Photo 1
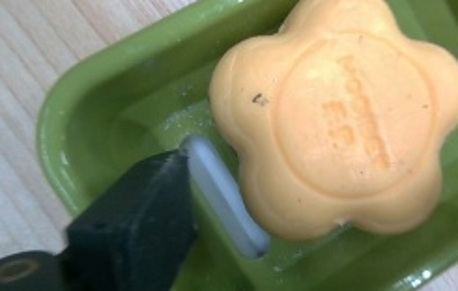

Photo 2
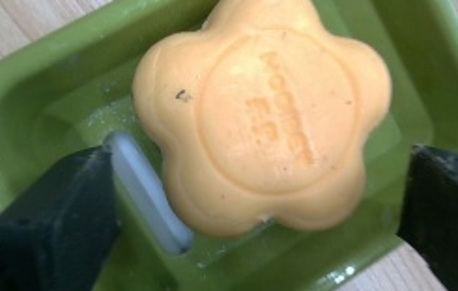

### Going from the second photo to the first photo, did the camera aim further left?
Yes.

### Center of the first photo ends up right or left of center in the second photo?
Left.

